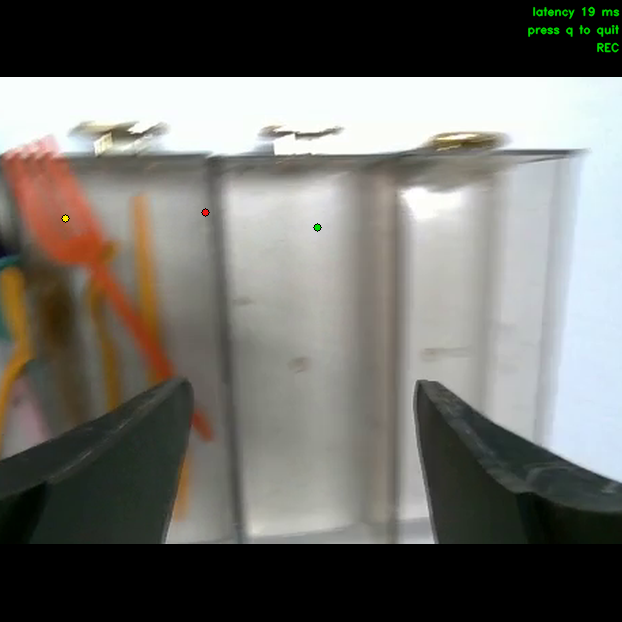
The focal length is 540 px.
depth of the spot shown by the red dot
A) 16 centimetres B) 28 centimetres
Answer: B
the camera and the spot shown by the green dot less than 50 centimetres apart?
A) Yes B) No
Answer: A
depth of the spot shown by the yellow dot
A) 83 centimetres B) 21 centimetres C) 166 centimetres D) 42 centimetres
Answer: B
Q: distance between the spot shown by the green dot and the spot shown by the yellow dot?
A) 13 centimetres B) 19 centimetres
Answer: A
